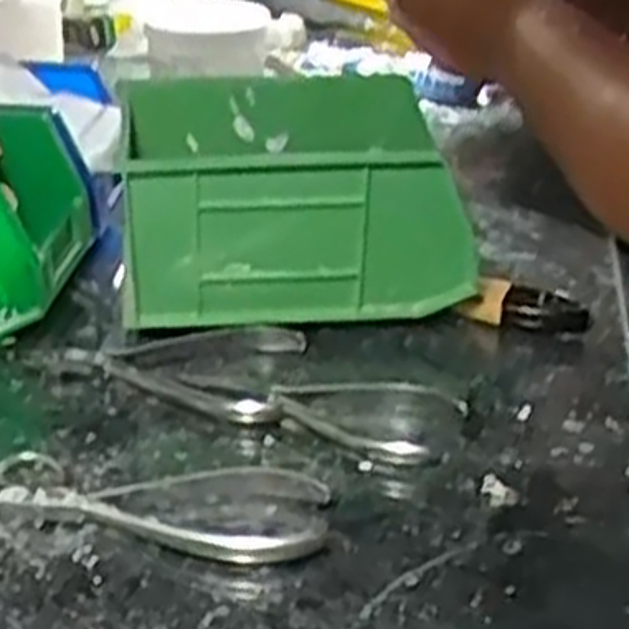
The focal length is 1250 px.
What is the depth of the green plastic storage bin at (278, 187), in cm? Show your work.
Edge pixels: (124, 228), (473, 230)
Real span ~ 17.2 cm
Apparent span = sqrt((473 - 124)**2 + (230 - 228)**2) = 349 px
Depth = focal length * real span / apparent span = 1250 * 17.2 / 349 = 61.6 cm
